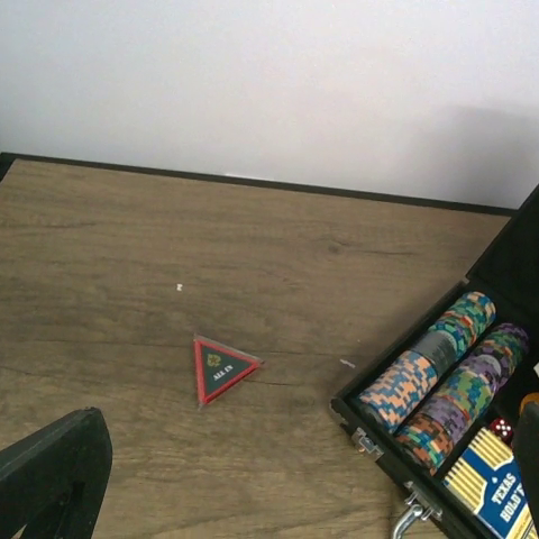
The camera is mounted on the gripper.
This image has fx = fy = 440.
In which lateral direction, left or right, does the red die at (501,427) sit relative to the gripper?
Pretty sure it's right.
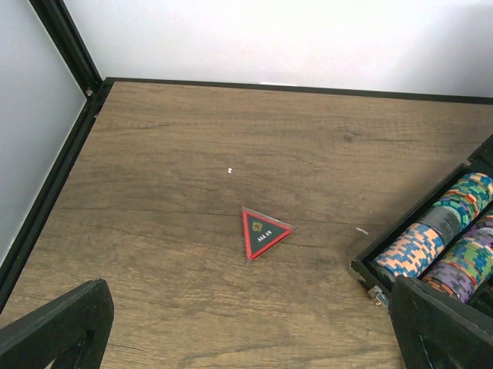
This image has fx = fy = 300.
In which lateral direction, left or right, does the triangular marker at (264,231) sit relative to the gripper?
Pretty sure it's right.
